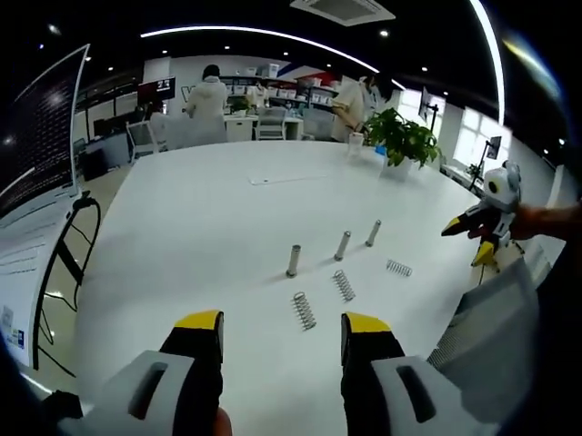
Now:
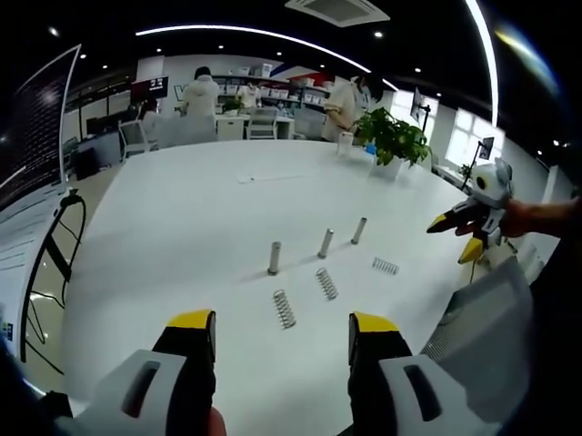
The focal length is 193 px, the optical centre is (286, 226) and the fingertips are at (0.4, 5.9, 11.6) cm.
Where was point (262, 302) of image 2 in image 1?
[280, 305]
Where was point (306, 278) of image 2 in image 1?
[324, 280]
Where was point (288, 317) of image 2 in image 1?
[309, 319]
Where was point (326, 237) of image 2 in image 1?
[343, 240]
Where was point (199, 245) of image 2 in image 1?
[214, 248]
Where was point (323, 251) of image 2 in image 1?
[340, 253]
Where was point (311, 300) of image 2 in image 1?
[330, 301]
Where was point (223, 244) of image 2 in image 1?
[238, 247]
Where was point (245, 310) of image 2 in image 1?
[265, 313]
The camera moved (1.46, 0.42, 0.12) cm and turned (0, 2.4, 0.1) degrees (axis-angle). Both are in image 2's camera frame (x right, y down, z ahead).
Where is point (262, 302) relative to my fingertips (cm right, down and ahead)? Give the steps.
Match in image 1: (280, 305)
Lens distortion: too large to triangulate
Depth by eye ≈ 24.5 cm
Right of the camera ≈ -3.3 cm
Down from the camera ≈ 10.3 cm
Offset = (right, down, depth) - fingertips = (-3.3, 10.3, 24.5) - (0.4, 5.9, 11.6) = (-3.7, 4.4, 12.9) cm
Would closing now pinch that exact spot? no
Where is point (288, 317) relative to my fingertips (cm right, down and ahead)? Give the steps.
Match in image 1: (309, 319)
Lens distortion: too large to triangulate
Depth by eye ≈ 23.1 cm
Right of the camera ≈ 0.3 cm
Down from the camera ≈ 11.8 cm
Offset = (right, down, depth) - fingertips = (0.3, 11.8, 23.1) - (0.4, 5.9, 11.6) = (-0.1, 5.9, 11.5) cm
Would closing now pinch that exact spot? no
